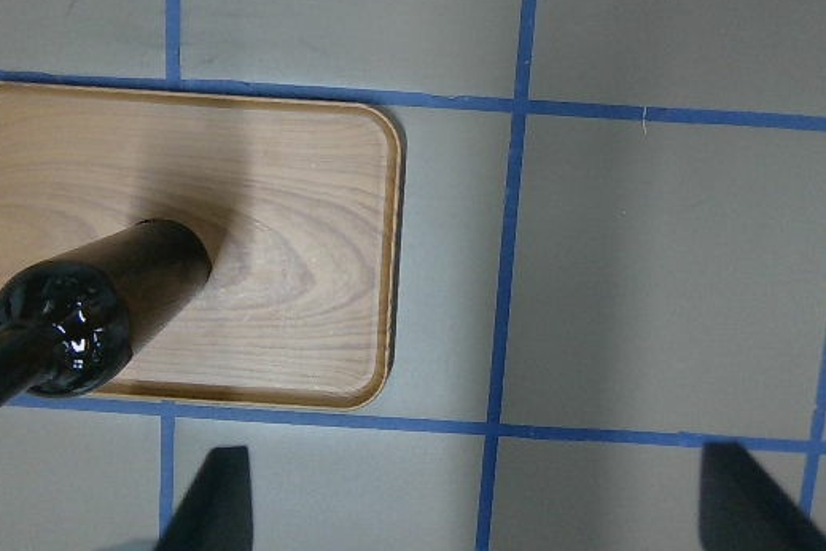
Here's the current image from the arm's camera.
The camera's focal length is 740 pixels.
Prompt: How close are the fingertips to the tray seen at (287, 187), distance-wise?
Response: ~0.381 meters

